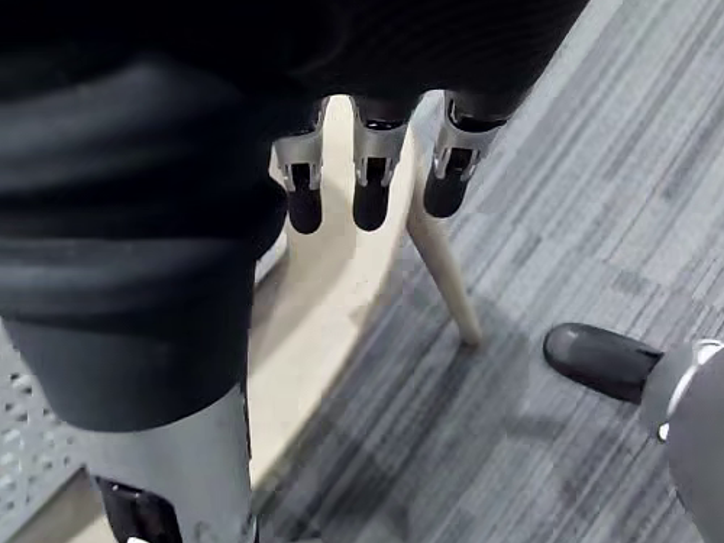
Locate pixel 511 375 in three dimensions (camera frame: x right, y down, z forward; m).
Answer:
(0.185, 0.131, 0.567)

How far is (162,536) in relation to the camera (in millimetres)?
71

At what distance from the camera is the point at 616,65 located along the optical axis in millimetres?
692

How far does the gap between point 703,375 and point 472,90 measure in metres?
0.246

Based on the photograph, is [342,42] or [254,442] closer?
[342,42]

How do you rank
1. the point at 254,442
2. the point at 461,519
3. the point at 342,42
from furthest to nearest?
the point at 461,519 > the point at 254,442 > the point at 342,42

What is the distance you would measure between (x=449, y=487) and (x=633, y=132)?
526 mm

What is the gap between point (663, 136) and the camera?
632 millimetres

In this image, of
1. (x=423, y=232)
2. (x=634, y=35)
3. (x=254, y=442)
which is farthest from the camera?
(x=634, y=35)

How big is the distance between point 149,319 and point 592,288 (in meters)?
0.618

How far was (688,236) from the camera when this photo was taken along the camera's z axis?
0.579 metres

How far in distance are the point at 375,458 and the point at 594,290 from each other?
34.8cm

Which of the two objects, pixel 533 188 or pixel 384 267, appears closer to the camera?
pixel 384 267

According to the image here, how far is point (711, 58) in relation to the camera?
655 millimetres

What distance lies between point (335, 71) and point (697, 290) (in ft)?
2.082

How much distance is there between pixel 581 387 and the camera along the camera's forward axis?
0.545 meters

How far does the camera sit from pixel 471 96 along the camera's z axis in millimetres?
89

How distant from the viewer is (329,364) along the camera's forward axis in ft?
0.632

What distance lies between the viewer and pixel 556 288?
59.4cm

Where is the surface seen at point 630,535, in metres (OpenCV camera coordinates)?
(0.282, 0.280, 0.481)

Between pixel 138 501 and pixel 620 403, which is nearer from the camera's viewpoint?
pixel 138 501

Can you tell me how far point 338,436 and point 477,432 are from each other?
0.595ft

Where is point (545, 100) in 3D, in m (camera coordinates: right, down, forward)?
(0.267, -0.251, 0.704)
